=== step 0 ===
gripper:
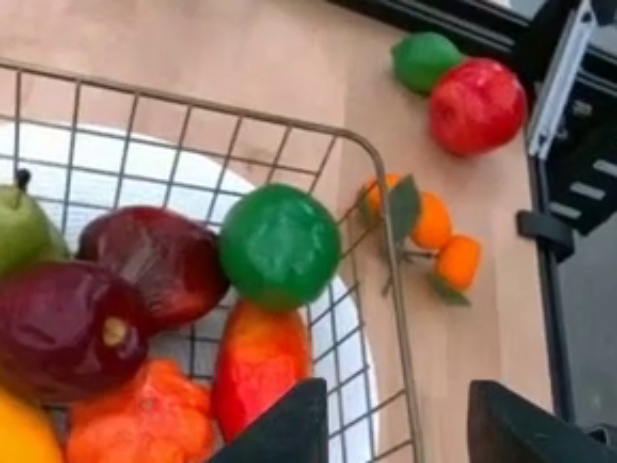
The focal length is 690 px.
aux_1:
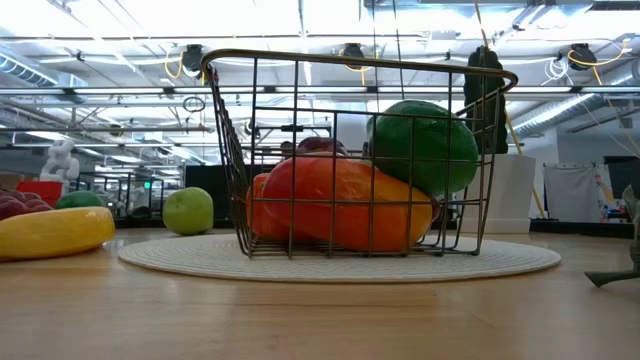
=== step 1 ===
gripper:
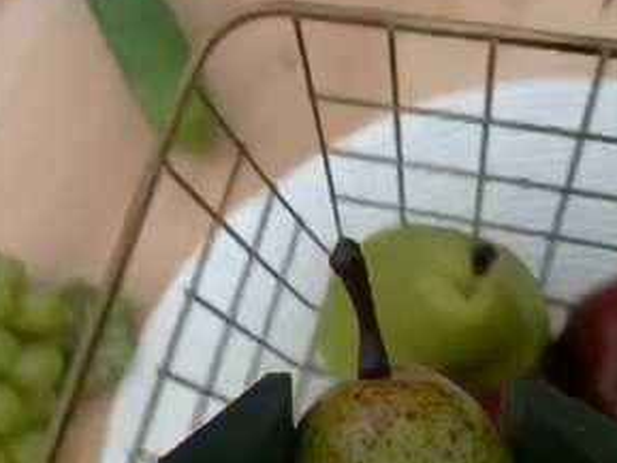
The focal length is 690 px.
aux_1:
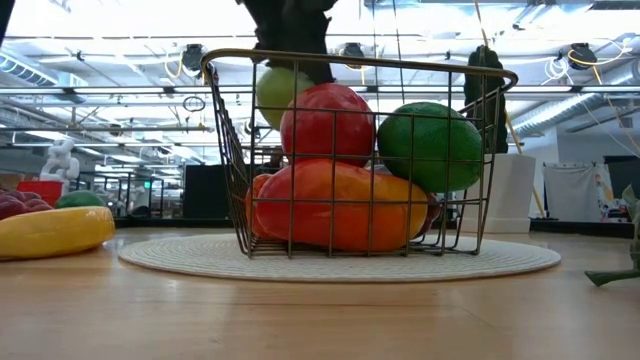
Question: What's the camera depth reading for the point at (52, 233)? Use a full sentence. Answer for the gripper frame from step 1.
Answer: The estimated depth of the point at (52, 233) from the camera is 34.1 centimetres.

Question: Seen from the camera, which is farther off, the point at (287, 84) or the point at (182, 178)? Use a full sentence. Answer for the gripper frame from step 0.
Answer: Comparing the point at (182, 178) and the point at (287, 84), the more distant object is the point at (287, 84).

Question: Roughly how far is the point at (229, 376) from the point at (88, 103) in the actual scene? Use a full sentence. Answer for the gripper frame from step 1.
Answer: The straight-line distance between the point at (229, 376) and the point at (88, 103) is 16.7 centimetres.

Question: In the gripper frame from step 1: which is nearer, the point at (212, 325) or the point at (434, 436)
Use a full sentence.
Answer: Looking at the point at (212, 325) and the point at (434, 436), the camera sits closer to the point at (434, 436).

